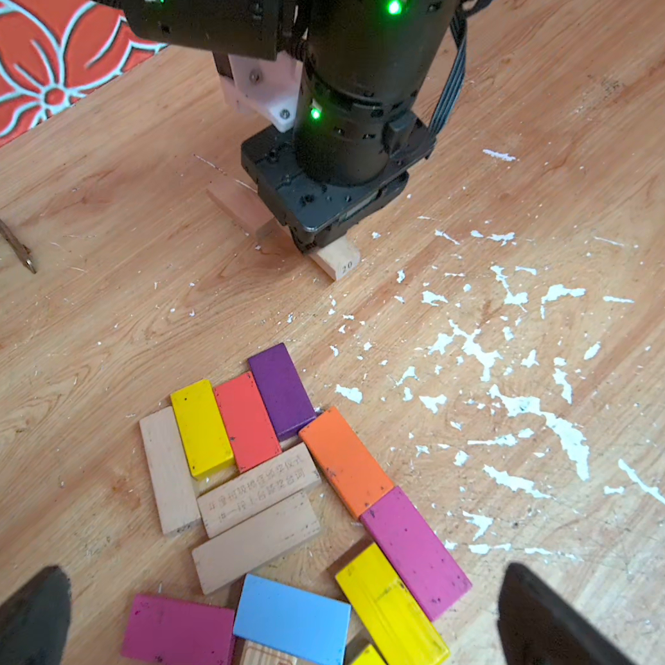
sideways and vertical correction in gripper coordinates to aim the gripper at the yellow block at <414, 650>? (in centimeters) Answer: The in-plane displacement from the gripper axis to the yellow block at <414, 650> amounts to 6.7 centimeters right and 14.2 centimeters down.
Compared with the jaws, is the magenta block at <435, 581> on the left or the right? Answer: The answer is right.
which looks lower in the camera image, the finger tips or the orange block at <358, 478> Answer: The finger tips are lower in the camera image.
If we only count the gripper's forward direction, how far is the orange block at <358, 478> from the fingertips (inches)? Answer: Looks like 5.4 inches.
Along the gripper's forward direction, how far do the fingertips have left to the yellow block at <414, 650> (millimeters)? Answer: Around 67 millimeters to go.
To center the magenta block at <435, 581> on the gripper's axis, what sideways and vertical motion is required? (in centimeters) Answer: The gripper should go 8.2 centimeters right and 12.4 centimeters down.
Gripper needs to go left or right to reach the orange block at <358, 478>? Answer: I'd say right.
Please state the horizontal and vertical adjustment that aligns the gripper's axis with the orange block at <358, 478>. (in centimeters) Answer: The sideways and vertical offset from the gripper's axis to the orange block at <358, 478> is 4.6 centimeters right and 10.0 centimeters down.
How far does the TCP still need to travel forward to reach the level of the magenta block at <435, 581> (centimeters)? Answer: Around 9.0 centimeters to go.
